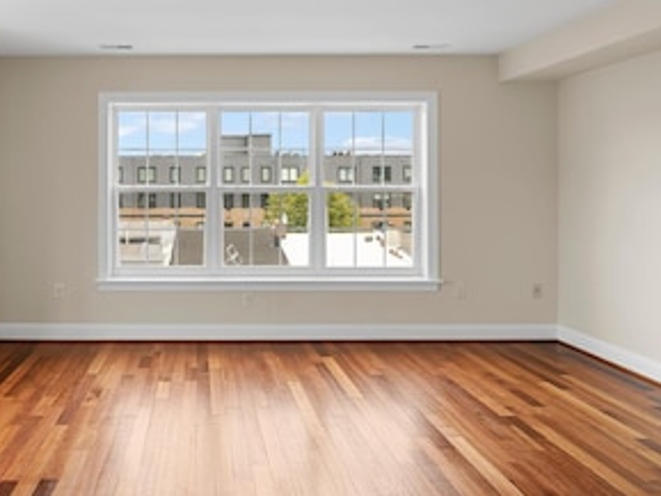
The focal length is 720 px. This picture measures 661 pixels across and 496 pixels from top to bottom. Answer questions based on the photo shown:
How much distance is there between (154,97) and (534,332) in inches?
155

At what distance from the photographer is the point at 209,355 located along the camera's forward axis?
5.84m

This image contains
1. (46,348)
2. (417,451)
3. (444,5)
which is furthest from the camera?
(46,348)

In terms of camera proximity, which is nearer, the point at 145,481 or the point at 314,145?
the point at 145,481

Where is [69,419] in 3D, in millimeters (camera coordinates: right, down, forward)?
(-1506, 994, 4036)

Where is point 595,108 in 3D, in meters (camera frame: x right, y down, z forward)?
(2.06, -1.14, 6.27)

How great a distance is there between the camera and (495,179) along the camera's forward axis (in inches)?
266

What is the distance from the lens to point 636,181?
19.1ft

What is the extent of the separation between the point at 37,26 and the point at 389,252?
366 centimetres

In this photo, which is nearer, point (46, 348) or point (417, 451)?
point (417, 451)

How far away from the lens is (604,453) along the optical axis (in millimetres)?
4060

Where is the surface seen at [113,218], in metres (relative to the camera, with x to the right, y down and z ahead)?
(-1.93, -0.26, 6.20)

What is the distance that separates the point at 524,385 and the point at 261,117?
3.05m

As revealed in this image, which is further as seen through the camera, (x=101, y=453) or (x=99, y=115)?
(x=99, y=115)

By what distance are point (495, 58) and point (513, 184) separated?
112cm

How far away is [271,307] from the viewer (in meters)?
6.44

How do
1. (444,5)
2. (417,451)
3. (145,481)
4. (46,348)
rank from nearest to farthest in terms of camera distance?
(145,481) < (417,451) < (444,5) < (46,348)

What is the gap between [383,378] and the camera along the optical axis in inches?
211

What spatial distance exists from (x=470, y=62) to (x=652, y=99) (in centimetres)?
159

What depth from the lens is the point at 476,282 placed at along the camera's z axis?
6.78 m

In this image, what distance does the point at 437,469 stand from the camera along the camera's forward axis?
12.0ft

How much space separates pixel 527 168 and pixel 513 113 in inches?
19.6

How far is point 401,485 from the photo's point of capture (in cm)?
344
